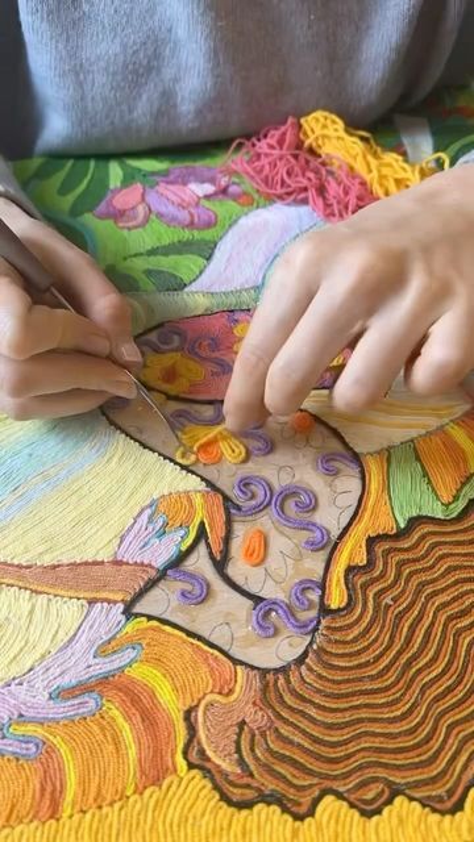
The range from the camera to the colorful yarn pile at pixel x=324, y=166 is 98.4 cm.
